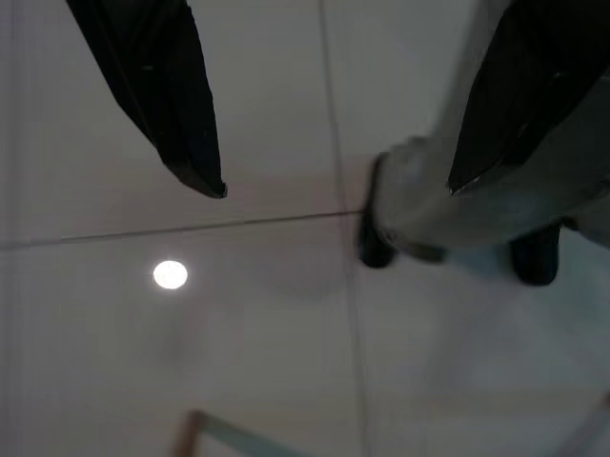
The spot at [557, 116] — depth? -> 77mm
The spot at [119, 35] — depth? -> 63mm
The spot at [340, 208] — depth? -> 627mm
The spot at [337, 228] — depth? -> 609mm
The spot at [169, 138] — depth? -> 80mm
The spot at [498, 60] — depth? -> 88mm
